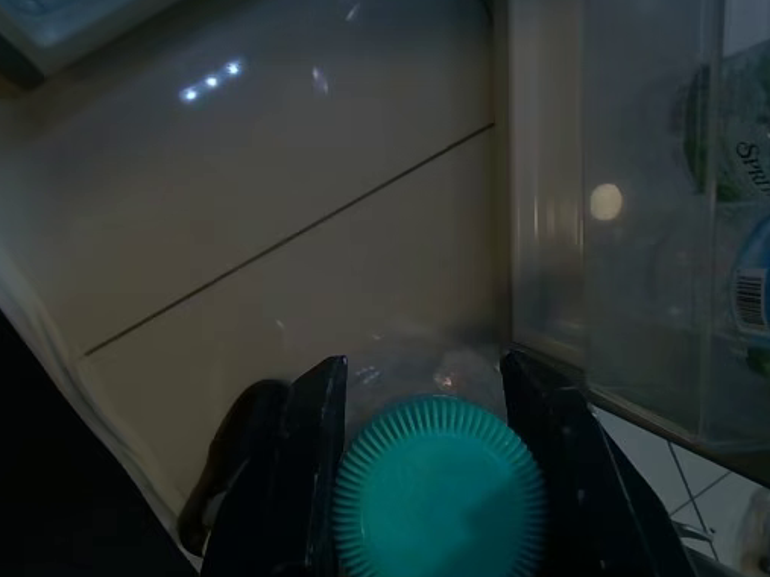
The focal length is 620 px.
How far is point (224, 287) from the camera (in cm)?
65.2
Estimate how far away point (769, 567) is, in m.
0.863
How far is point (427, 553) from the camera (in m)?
0.078
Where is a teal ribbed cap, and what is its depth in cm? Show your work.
Pixel: (438, 509)
Edges: (336, 501), (544, 516)
Apparent size = √((544 - 336)² + (516 - 501)²) = 209 px
Actual size ≈ 2.7 cm
Distance = focal length × actual size / apparent size = 620 × 2.7 / 209 = 8.0 cm
